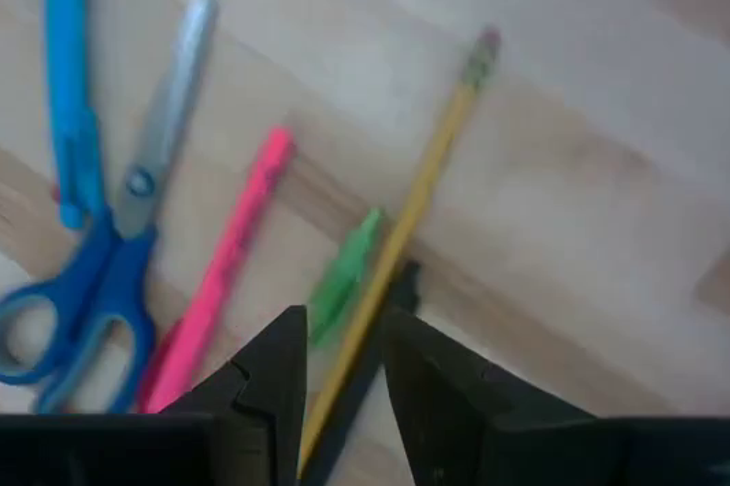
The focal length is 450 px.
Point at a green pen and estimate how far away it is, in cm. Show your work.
Location: (330, 303)
Opposite edges: (312, 342), (372, 209)
Span in the image = √((372 - 312)² + (342 - 209)²) = 146 px
Real span ≈ 5.7 cm
Distance = focal length × real span / span in the image = 450 × 5.7 / 146 = 17.6 cm
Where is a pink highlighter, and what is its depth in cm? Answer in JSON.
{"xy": [184, 345], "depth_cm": 17.7}
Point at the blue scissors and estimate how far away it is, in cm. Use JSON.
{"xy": [92, 293], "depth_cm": 18.3}
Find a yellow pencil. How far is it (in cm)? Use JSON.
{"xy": [480, 66], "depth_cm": 16.0}
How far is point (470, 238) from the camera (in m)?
0.16
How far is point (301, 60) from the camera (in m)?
0.17
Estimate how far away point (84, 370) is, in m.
0.19
